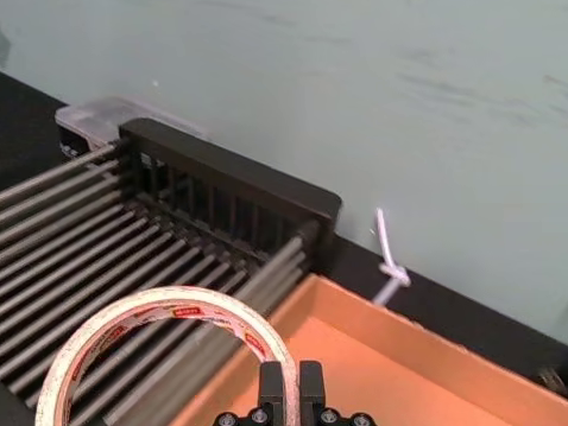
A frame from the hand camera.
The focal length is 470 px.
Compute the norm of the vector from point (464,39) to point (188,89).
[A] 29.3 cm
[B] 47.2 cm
[A] 29.3 cm
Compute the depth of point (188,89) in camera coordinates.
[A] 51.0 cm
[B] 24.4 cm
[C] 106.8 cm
[A] 51.0 cm
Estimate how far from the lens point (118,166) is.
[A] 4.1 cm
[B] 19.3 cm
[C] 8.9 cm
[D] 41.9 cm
[D] 41.9 cm
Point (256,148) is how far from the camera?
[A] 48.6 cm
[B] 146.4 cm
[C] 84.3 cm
[A] 48.6 cm
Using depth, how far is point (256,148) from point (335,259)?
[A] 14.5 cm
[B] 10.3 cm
[A] 14.5 cm
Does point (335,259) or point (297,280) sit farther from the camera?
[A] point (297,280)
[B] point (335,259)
[B] point (335,259)
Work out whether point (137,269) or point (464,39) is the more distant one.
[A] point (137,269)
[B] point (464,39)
[A] point (137,269)
